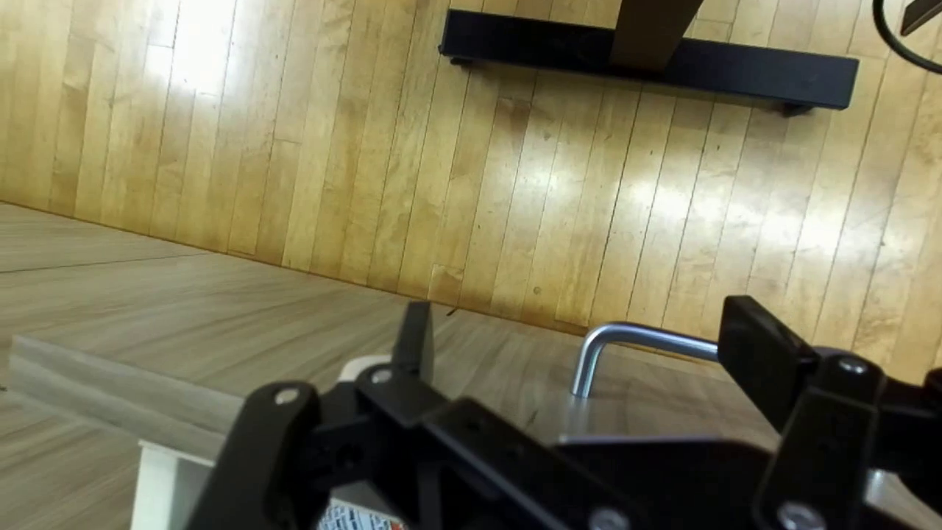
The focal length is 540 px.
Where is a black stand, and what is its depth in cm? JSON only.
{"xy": [799, 79], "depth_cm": 78.7}
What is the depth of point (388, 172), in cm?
96.8
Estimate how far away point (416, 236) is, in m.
0.965
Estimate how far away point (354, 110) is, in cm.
97.3
